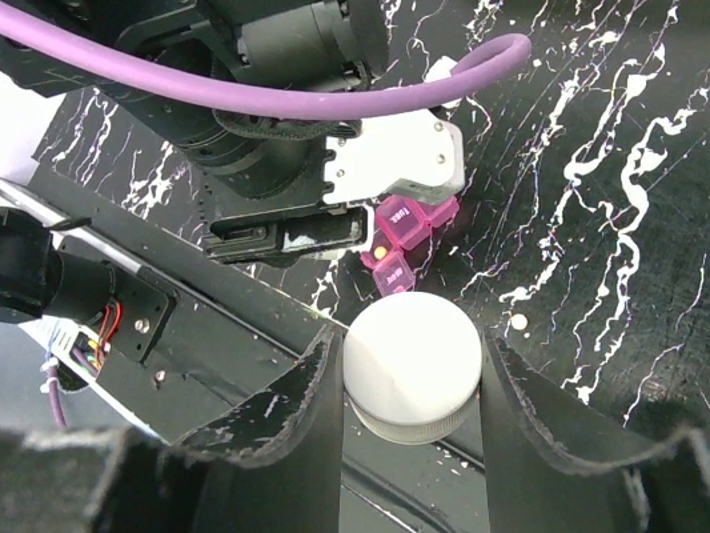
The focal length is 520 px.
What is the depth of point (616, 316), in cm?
34.5
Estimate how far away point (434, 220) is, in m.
0.40
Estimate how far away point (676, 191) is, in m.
0.35
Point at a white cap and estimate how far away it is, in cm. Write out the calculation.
Pixel: (408, 387)
Endpoints: (412, 292), (412, 444)
Size in pixels = 444 - 292 = 152 px
Physical size ≈ 4.0 cm
Distance from the camera = focal length · physical size / size in pixels = 520 · 4.0 / 152 = 13.7 cm
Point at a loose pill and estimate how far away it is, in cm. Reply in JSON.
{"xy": [520, 323], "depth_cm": 36.8}
